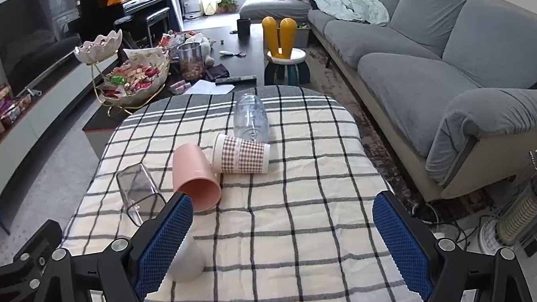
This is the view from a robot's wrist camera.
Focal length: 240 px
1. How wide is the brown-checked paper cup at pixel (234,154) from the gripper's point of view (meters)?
Somewhere near 0.056 m.
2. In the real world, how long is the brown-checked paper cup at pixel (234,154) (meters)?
It's 0.092 m long.
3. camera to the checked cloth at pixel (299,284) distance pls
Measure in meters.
Roughly 0.266 m from the viewpoint.
